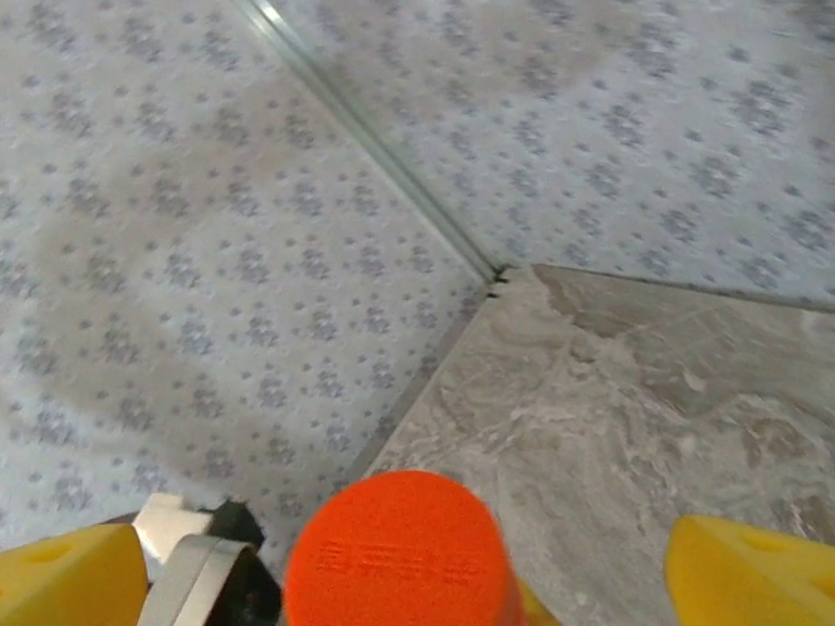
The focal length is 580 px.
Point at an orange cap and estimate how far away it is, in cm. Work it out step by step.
Position in the image: (401, 595)
Edge pixels: (287, 577), (513, 577)
Size in pixels = 513 − 287 = 226 px
Real size ≈ 5.0 cm
Distance = focal length × real size ÷ size in pixels = 580 × 5.0 ÷ 226 = 12.8 cm
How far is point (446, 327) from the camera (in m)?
0.937
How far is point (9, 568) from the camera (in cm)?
7.4
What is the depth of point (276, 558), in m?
0.849
